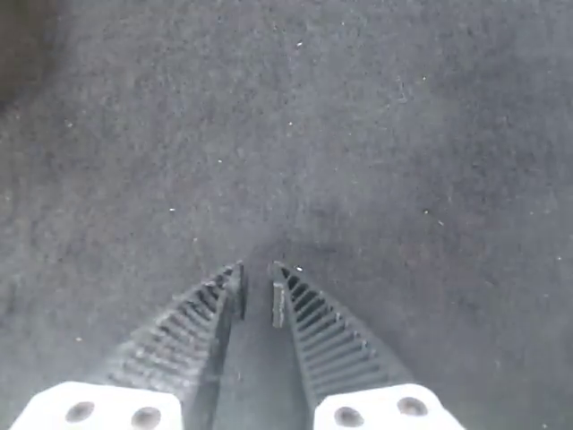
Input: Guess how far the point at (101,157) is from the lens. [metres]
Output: Around 0.137 metres.
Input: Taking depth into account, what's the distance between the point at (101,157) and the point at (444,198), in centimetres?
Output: Roughly 12.2 centimetres.
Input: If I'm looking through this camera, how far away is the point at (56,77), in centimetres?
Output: It's 14.2 centimetres away.
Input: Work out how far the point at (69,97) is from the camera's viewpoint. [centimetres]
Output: Maybe 14.2 centimetres.
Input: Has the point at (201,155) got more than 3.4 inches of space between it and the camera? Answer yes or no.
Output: Yes.
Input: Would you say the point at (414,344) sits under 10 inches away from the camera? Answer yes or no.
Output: Yes.
